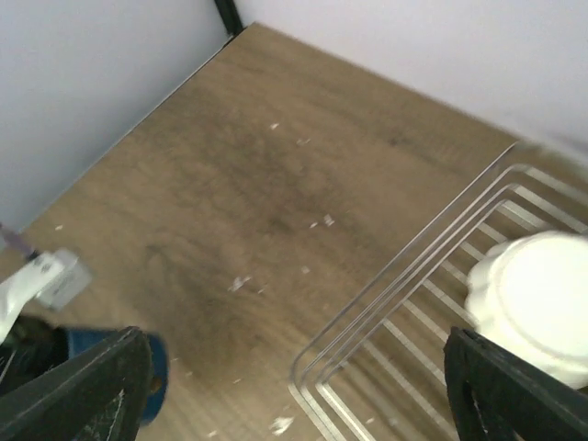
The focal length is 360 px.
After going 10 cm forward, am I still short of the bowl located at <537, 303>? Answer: Yes
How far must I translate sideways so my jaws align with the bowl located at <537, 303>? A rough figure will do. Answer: My estimate is 21 cm right.
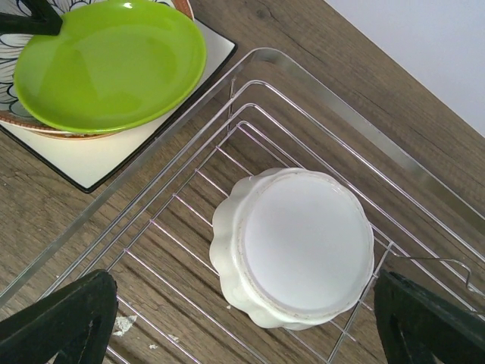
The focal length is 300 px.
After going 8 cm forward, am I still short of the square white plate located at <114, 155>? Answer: Yes
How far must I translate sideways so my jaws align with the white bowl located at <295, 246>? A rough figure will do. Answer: My estimate is 4 cm right.
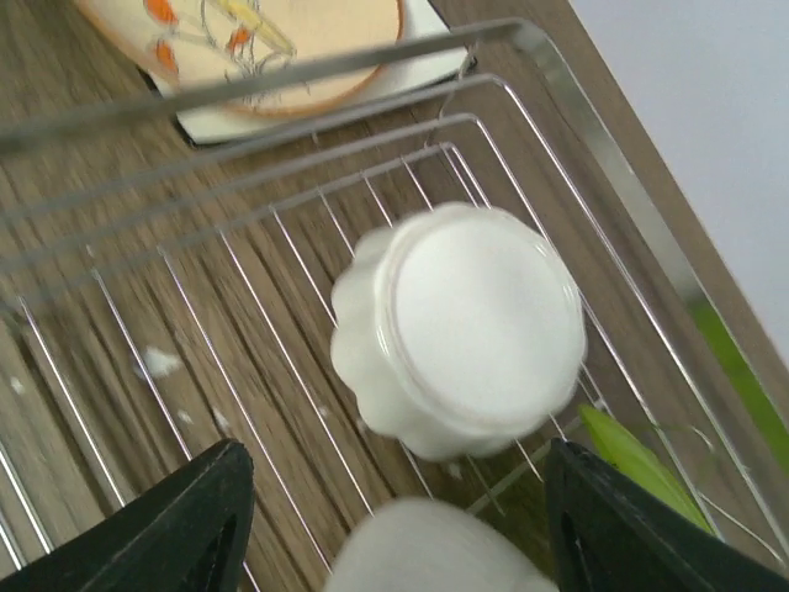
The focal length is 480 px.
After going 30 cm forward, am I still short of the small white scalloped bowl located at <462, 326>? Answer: No
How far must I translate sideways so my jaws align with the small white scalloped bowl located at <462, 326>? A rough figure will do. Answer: My estimate is 3 cm right.
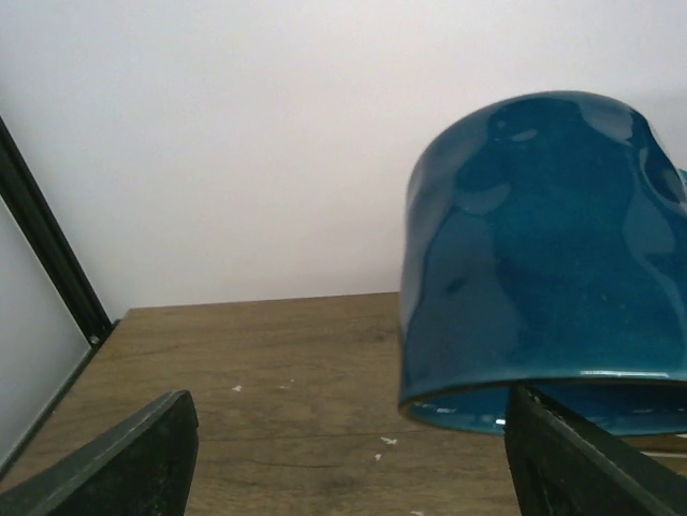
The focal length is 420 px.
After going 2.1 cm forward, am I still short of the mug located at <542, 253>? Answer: No
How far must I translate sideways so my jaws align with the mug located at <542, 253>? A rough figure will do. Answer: My estimate is 4 cm right.
